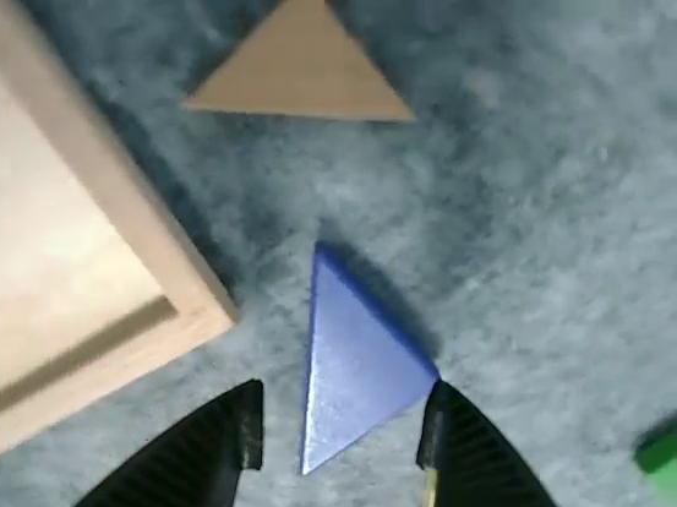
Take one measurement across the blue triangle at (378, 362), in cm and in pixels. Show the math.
Real span: about 3.2 cm
Edge pixels: (307, 358), (435, 366)
Span in the image = sqrt((435 - 307)^2 + (366 - 358)^2) = 128 px
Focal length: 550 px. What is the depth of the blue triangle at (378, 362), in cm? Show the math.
Depth = focal length * real span / span in the image = 550 * 3.2 / 128 = 13.8 cm
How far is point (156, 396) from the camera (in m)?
0.15
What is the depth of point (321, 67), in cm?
11.1
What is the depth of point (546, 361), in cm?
14.7
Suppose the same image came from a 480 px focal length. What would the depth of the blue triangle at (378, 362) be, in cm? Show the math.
Depth = focal length * real span / span in the image = 480 * 3.2 / 128 = 12.0 cm
